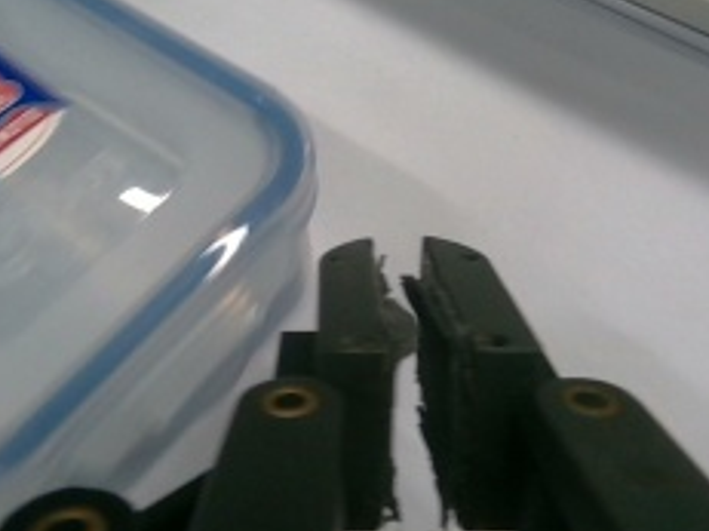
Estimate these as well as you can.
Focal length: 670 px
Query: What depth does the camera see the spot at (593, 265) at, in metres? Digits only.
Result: 0.16
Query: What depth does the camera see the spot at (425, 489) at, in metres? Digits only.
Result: 0.14
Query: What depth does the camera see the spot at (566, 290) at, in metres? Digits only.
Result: 0.16
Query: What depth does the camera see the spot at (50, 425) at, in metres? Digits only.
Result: 0.10
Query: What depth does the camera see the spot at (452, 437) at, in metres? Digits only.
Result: 0.08
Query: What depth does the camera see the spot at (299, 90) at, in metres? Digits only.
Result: 0.19
